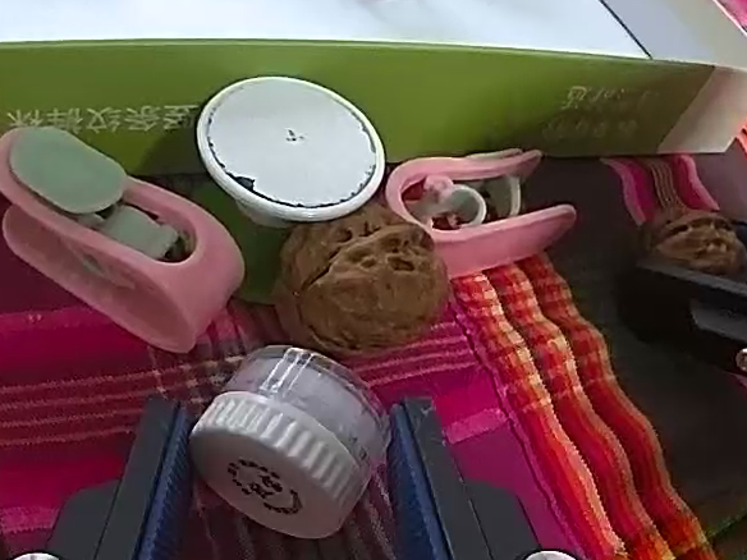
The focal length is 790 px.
If the pink clips were picked up and set down at the small white-capped jar, it would have traveled across the image to the right.
the on-screen vertical direction for getting the pink clips to the small white-capped jar is down
